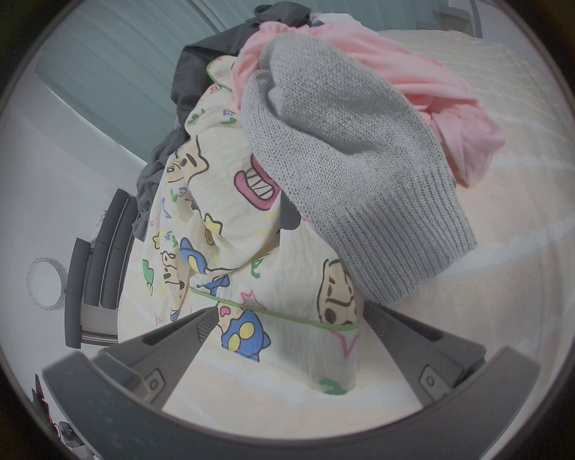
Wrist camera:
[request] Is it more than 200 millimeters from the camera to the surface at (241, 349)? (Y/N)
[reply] N
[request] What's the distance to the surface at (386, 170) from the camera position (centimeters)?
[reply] Maybe 7.6 centimeters.
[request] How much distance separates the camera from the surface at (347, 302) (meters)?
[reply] Approximately 0.082 meters.
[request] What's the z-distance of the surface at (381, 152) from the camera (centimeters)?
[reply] Estimated at 7.5 centimeters.
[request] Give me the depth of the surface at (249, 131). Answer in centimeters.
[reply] The camera is 8.9 centimeters from the surface at (249, 131).
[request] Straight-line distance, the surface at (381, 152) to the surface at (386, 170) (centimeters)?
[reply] Best guess: 1.1 centimeters.
